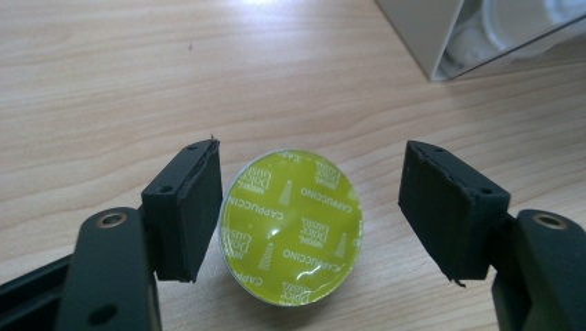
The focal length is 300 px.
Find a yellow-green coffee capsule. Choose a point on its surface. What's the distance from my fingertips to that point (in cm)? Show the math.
Where the fingertips would meet: at (306, 152), depth ~ 10.8 cm
Yellow-green coffee capsule: at (290, 228), depth ~ 10.2 cm
Ahead = object depth - fingertip depth = 10.2 - 10.8 = -0.6 cm
Right of the fingertips ~ -0.5 cm
Down from the fingertips ~ 2.6 cm
Straight-line distance = sqrt(ahead**2 + right**2 + down**2) = sqrt((-0.6)**2 + (-0.5)**2 + 2.6**2) = 2.7 cm
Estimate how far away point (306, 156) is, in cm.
10.8
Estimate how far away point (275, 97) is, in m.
0.179
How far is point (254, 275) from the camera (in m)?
0.096
